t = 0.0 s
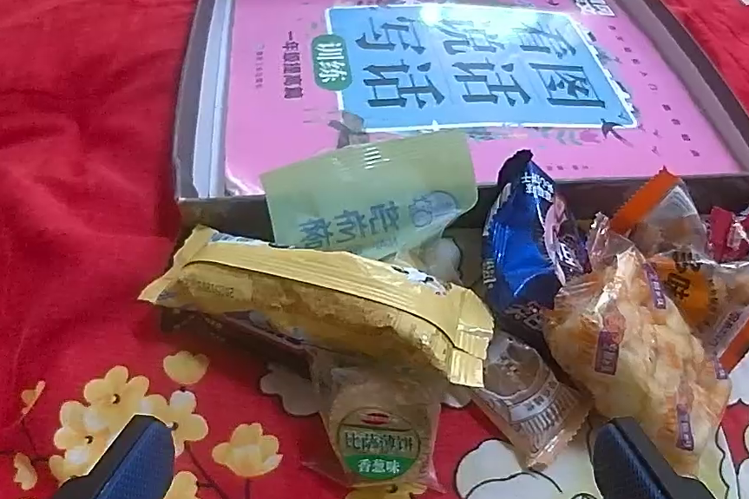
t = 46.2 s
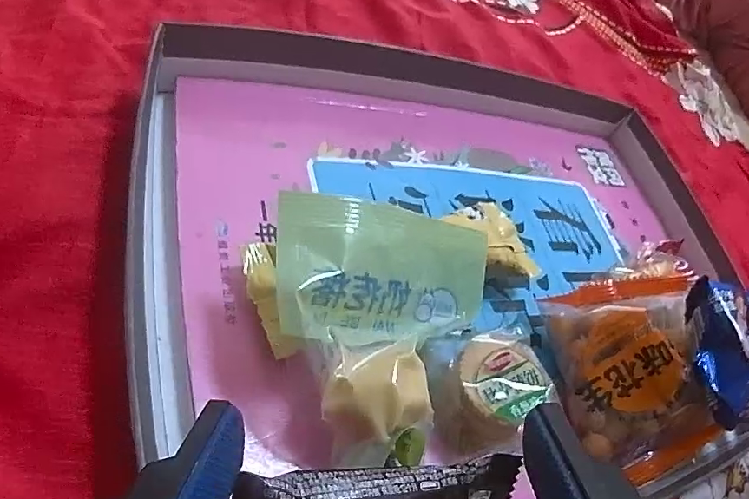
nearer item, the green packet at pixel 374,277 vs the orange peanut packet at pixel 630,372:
green packet
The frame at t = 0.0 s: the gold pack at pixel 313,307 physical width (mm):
31
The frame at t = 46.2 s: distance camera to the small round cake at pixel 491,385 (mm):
168
